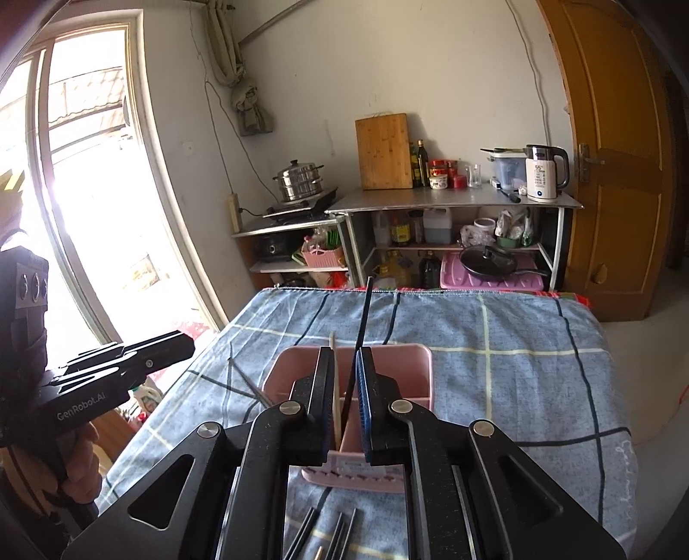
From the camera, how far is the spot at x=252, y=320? 58 centimeters
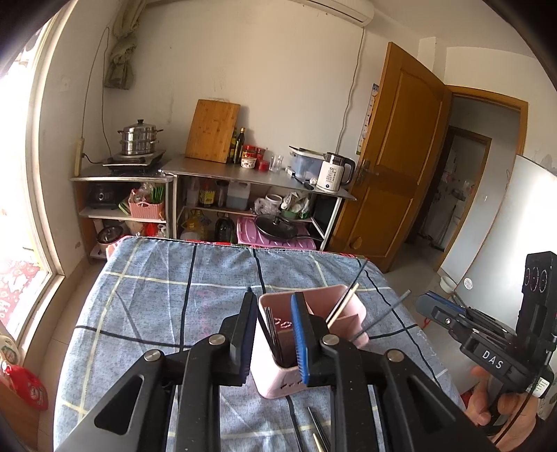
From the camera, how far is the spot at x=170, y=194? 108 centimeters
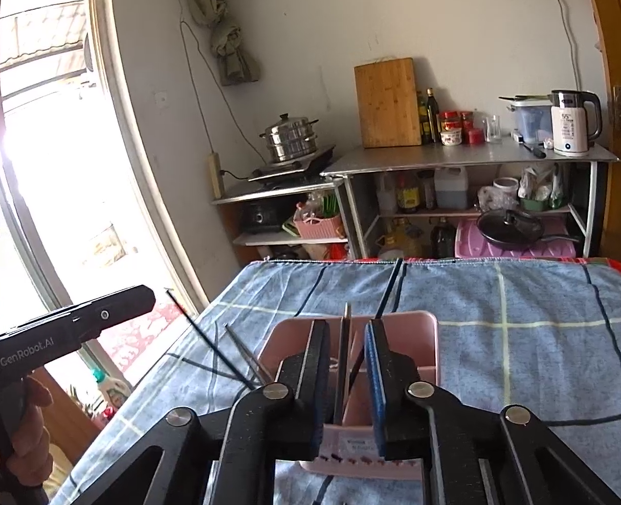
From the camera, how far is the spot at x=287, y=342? 29 centimeters
